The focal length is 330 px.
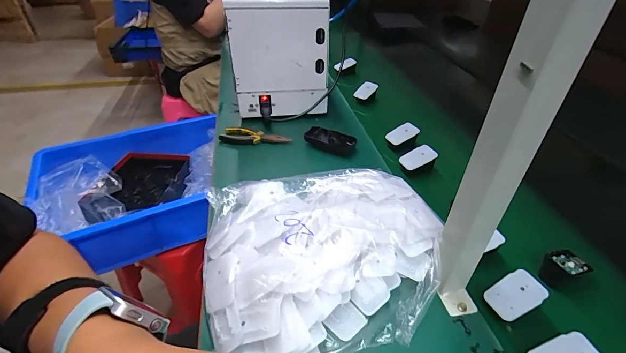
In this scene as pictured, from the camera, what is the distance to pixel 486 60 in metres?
1.219

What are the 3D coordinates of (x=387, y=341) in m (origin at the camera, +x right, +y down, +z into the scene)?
(0.088, 0.195, 0.387)

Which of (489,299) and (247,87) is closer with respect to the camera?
(489,299)

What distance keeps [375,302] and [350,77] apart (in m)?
0.833

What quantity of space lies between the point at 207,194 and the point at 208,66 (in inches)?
38.95

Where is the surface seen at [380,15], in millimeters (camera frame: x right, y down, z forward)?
(358, -844, 1695)

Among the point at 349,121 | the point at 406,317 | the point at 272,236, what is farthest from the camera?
the point at 349,121

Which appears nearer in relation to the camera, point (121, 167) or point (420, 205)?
point (420, 205)

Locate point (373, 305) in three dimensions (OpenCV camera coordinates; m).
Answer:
(0.078, 0.163, 0.415)

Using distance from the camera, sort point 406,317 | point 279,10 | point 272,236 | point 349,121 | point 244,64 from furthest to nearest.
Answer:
point 349,121
point 244,64
point 279,10
point 272,236
point 406,317

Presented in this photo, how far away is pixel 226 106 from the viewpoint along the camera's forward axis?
867 mm

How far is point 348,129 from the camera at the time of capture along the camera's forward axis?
0.771 metres

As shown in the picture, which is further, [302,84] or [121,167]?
[121,167]

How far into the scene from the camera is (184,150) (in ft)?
3.440

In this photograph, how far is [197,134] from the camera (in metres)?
1.055

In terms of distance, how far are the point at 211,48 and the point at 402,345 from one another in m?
1.327

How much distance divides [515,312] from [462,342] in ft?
0.260

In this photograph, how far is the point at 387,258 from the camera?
44.0cm

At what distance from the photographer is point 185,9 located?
1.267 meters

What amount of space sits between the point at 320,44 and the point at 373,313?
55.6 centimetres

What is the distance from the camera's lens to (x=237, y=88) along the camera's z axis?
29.60 inches

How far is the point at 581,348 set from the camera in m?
0.350

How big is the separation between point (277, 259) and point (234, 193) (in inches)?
7.37
